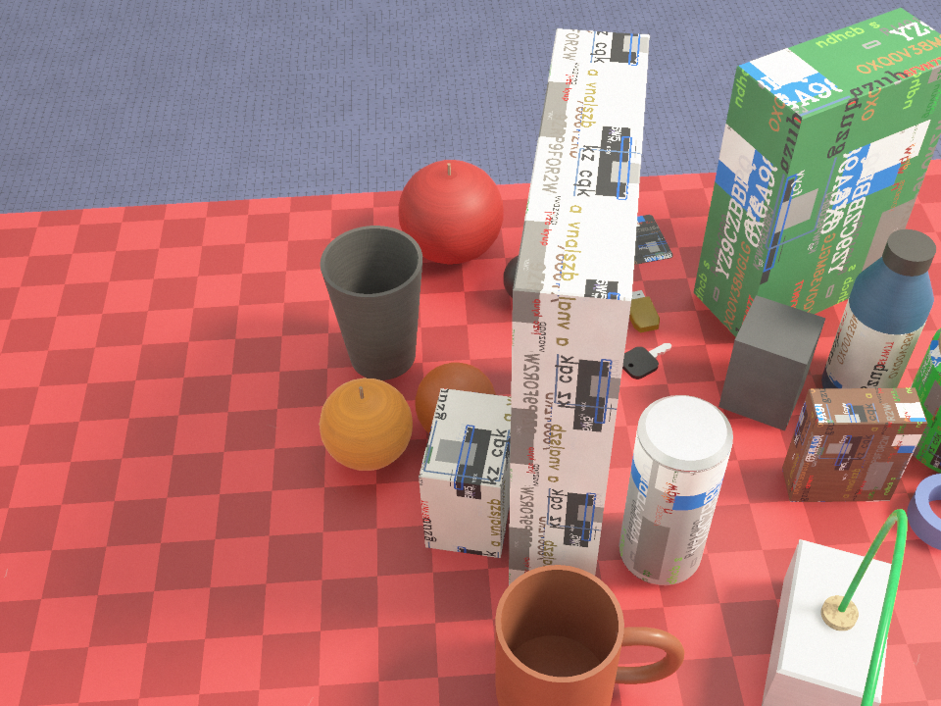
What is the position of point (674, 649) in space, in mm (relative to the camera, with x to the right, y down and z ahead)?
(112, 163, 599)

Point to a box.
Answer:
(853,444)

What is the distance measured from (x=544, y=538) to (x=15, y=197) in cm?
187.2

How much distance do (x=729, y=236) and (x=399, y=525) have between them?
31.3 centimetres

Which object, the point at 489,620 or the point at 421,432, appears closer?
the point at 489,620

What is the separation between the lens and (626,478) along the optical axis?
0.750m

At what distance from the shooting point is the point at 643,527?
0.653 m

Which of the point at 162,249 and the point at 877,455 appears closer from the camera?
the point at 877,455

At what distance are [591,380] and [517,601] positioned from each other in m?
0.175

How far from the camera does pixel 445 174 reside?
0.846 m

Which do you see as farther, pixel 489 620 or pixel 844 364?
pixel 844 364

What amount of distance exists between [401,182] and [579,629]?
5.314 ft

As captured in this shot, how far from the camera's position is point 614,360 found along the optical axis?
490mm

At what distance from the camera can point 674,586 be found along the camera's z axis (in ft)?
2.279

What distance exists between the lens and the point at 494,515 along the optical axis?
0.672 m

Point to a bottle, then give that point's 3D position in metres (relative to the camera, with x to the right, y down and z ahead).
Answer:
(883, 316), at (0.269, -0.024, 0.712)

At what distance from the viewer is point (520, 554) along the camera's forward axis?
2.059 ft

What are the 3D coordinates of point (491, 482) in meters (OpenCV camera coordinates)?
(0.013, 0.077, 0.650)

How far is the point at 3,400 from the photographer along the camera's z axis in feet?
2.644
